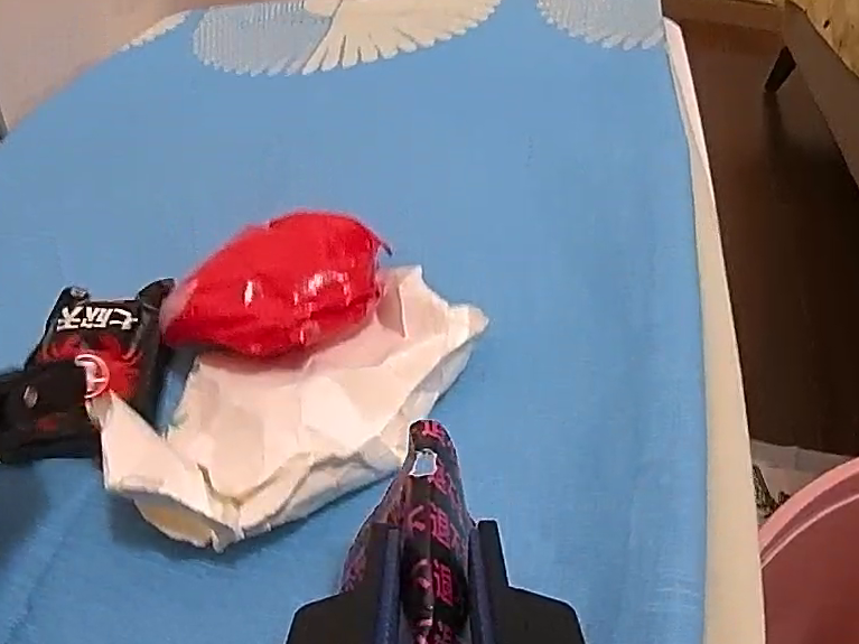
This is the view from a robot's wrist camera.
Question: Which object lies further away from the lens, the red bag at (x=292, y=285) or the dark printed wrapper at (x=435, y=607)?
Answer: The red bag.

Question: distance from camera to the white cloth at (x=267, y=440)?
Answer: 20.4 cm.

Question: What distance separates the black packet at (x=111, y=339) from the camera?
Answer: 22.6 cm.

